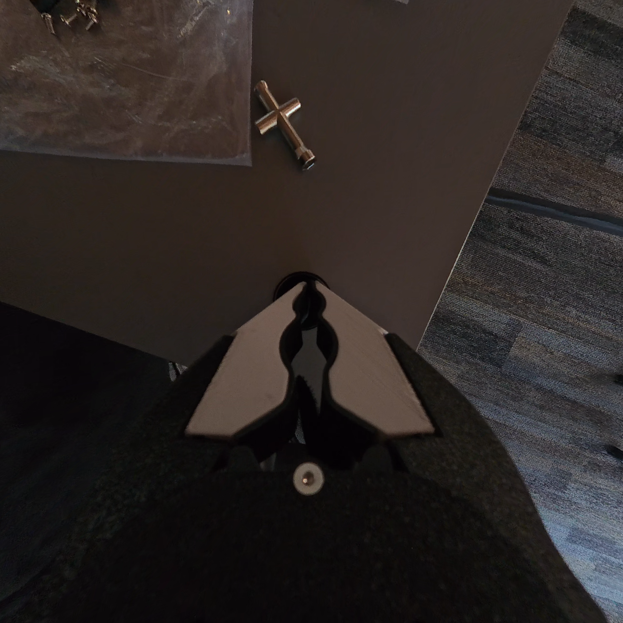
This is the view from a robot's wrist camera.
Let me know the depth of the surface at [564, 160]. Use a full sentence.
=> The camera sees the surface at [564, 160] at a depth of 115.3 cm.
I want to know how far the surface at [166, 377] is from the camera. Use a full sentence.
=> The estimated depth of the surface at [166, 377] from the camera is 23.2 cm.
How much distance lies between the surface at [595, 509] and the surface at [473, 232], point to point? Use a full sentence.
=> The distance of the surface at [595, 509] from the surface at [473, 232] is about 163.0 cm.
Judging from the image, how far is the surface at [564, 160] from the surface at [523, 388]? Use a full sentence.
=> As the crow flies, the surface at [564, 160] to the surface at [523, 388] is 106.1 cm.
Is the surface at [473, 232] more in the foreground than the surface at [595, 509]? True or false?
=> True
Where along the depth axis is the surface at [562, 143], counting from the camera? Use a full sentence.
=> The surface at [562, 143] has a depth from the camera of 114.3 cm.
